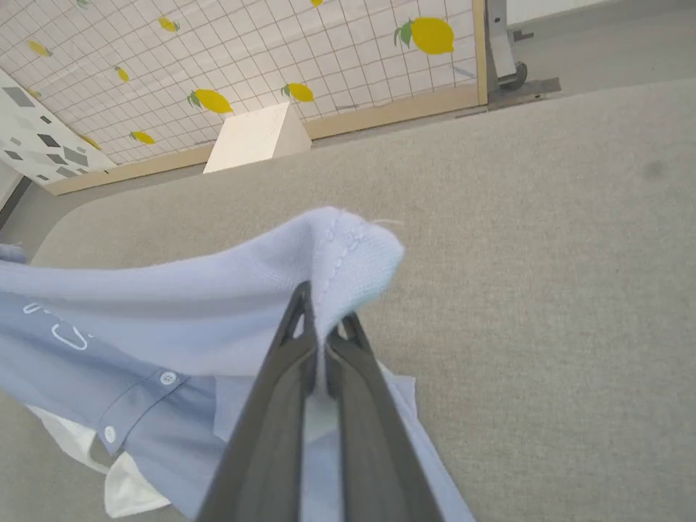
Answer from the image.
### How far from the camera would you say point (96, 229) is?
55.5 centimetres.

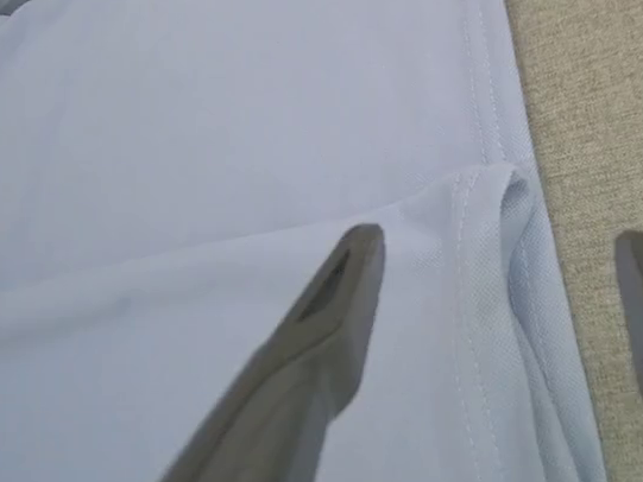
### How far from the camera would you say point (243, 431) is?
7.0 centimetres.

